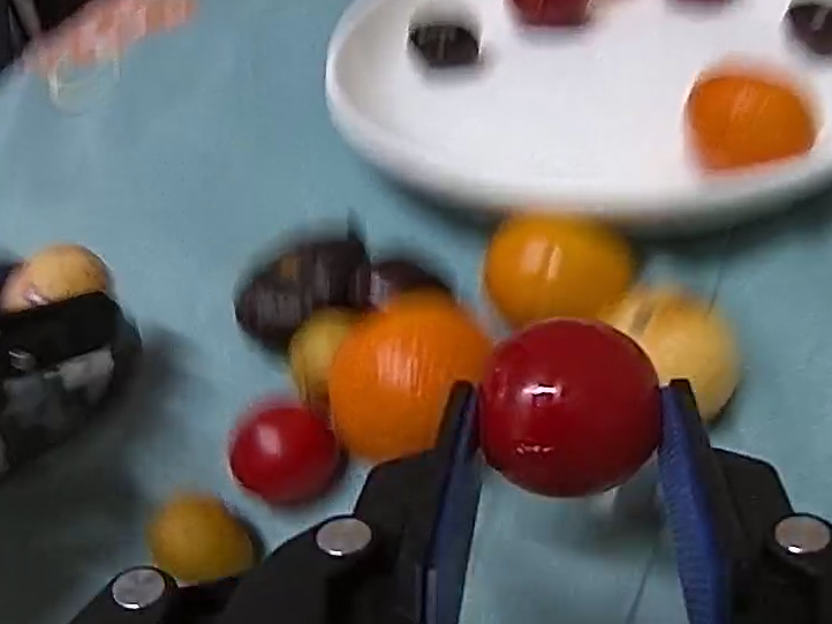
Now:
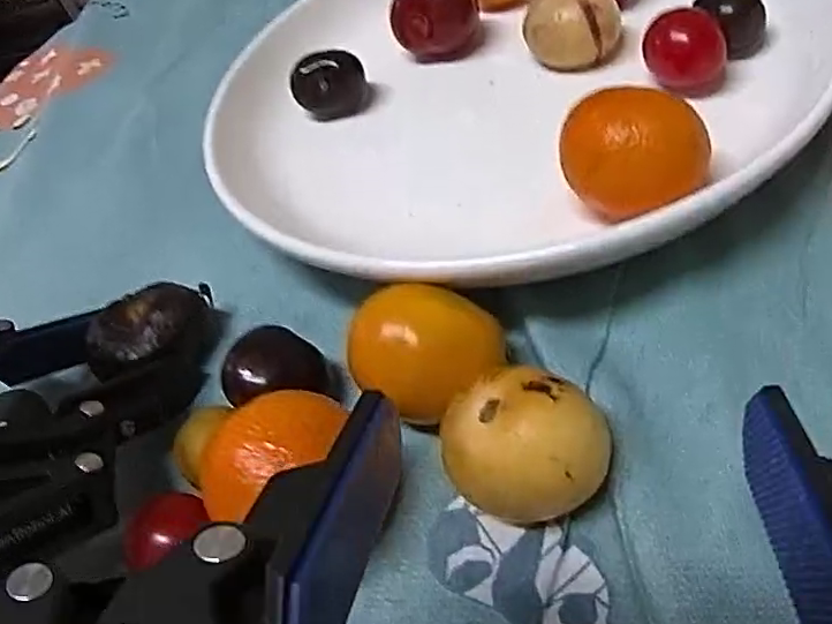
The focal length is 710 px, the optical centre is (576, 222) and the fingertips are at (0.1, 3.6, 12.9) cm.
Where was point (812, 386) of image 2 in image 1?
out of view
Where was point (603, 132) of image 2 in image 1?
[731, 98]
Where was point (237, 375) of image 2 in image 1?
[369, 291]
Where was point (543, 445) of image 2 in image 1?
[693, 356]
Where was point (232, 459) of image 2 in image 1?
[371, 367]
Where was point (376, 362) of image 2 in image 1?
[515, 284]
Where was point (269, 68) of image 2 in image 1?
[387, 16]
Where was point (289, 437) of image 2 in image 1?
[433, 349]
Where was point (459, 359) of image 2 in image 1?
[597, 283]
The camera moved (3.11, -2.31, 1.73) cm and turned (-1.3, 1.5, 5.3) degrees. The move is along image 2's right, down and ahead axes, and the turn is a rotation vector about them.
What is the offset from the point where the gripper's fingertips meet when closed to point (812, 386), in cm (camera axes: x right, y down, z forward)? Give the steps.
In image 1: out of view, so can't triangulate
Depth ≈ 17.2 cm
Right of the camera ≈ 6.1 cm
Down from the camera ≈ 4.2 cm
From the fingertips = (right, down, depth) − fingertips = (6.1, 4.2, 17.2) − (0.1, 3.6, 12.9) = (6.0, 0.6, 4.3) cm
If I closed now, would that point be between the fingertips? no
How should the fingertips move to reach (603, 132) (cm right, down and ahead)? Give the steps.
In image 1: (731, 98)
Lens distortion: small
Corrected for the turn = (731, 98) rotated by (1.3, -1.5, -5.3) degrees = (699, 69)
Disparity in x = 699 − 603 = 96 px
Pixels from centre = 699 − 576 = 123 px
Depth = (focal length × move right − pixels from centre × move ahead) ÷ disparity = (710 × 3.11 − 123 × 1.73) ÷ 96 = (2208.1 − 212.79) ÷ 96 = 1995.31 ÷ 96 = 20.8 cm
Right of the camera = (x − centre x) × depth ÷ focal length = (603 − 576) × 20.8 ÷ 710 = 0.8 cm
Down from the camera = (y − centre y) × depth ÷ focal length = (132 − 222) × 20.8 ÷ 710 = -2.6 cm
From the fingertips = (right, down, depth) − fingertips = (0.8, -2.6, 20.8) − (0.1, 3.6, 12.9) = (0.7, -6.2, 7.9) cm
If I closed now, would that point be between the fingertips? no
